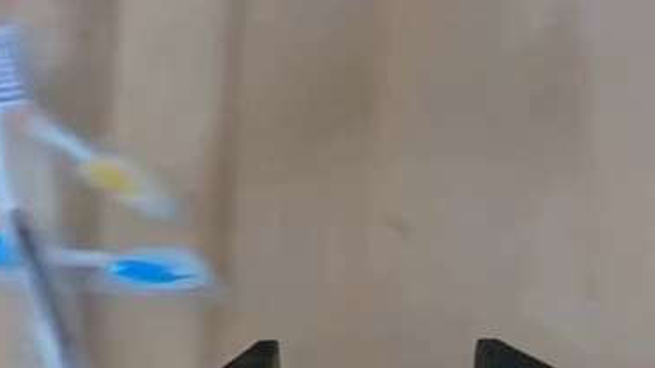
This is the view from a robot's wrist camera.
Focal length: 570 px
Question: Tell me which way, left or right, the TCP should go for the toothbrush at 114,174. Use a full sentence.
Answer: With respect to the fingers, the toothbrush at 114,174 is located on the left.

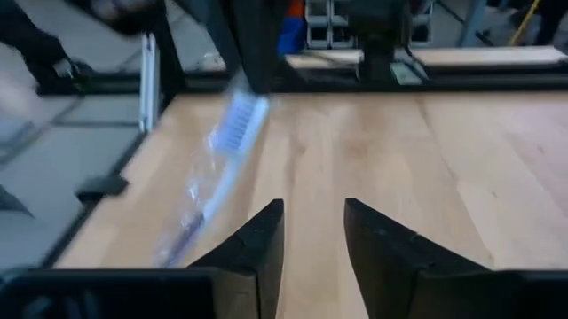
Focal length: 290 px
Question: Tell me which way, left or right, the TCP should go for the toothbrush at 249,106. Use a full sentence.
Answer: With respect to the fingers, the toothbrush at 249,106 is located on the left.

